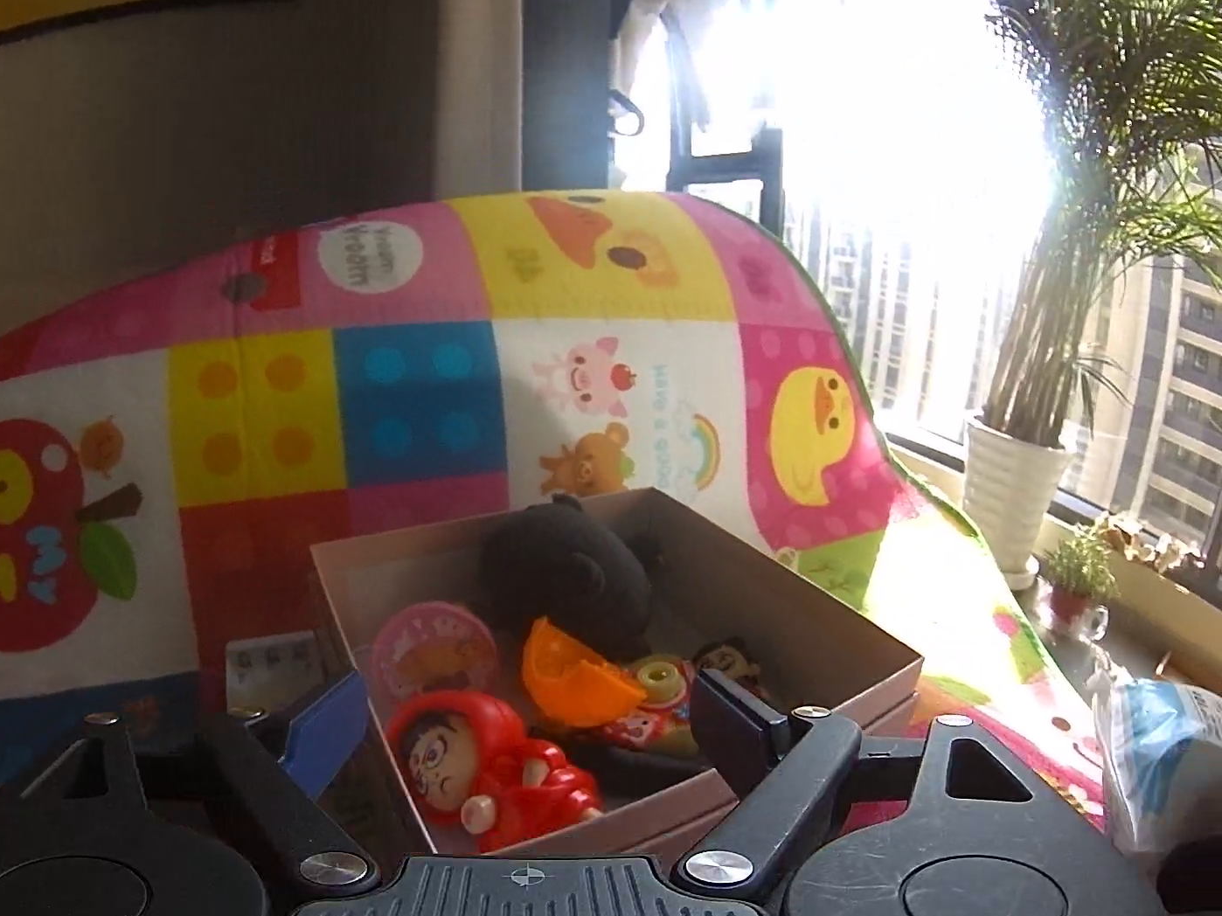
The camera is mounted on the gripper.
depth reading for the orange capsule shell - 24.7 cm.
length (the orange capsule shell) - 4.8 cm.
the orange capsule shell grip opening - 3.4 cm.
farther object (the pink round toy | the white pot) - The white pot.
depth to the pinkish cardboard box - 25.7 cm.
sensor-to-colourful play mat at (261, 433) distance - 34.2 cm.
